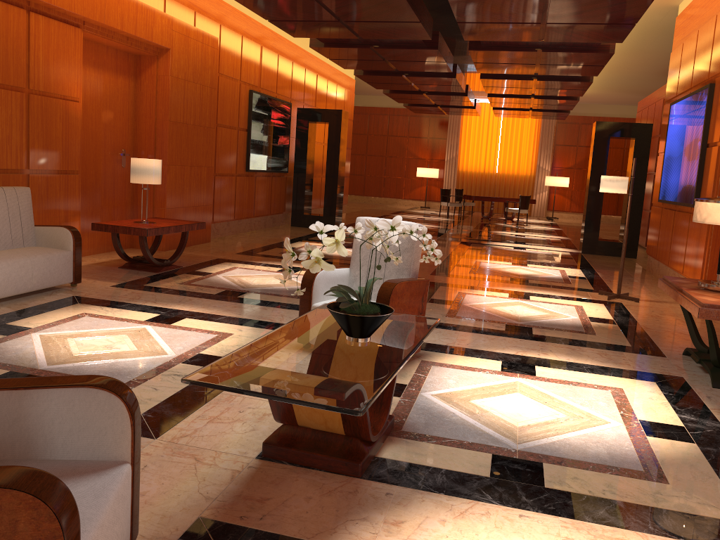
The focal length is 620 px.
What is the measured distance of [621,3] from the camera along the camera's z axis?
6745mm

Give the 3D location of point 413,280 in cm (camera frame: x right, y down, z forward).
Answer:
(37, 24, 431)

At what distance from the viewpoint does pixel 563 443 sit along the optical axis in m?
3.19

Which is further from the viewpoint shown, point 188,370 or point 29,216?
point 29,216

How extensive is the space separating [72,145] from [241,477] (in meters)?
5.46

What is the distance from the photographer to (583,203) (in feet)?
74.6

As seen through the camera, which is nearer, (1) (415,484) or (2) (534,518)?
(2) (534,518)

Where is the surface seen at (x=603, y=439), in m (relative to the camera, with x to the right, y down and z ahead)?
(1.28, 1.02, 3.28)

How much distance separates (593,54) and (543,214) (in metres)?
14.0

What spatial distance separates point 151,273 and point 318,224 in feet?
14.5

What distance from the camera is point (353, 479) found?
8.78 ft

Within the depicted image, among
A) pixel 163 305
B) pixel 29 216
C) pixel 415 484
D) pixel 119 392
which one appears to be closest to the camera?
pixel 119 392

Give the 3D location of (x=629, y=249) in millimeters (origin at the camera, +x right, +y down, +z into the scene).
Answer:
(5058, 92, 11686)

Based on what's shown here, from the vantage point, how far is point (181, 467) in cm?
268

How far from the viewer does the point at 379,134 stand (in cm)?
2437

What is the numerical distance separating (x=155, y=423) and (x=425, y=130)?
21.7 m

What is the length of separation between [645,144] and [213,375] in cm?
1098

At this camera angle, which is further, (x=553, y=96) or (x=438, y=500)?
(x=553, y=96)

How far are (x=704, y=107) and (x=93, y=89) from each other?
7393 mm

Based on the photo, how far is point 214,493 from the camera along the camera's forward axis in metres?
2.48

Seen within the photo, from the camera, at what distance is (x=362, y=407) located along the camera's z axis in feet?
7.20

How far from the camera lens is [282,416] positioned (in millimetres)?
2887

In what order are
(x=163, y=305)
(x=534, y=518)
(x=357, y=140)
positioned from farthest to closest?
(x=357, y=140) > (x=163, y=305) > (x=534, y=518)
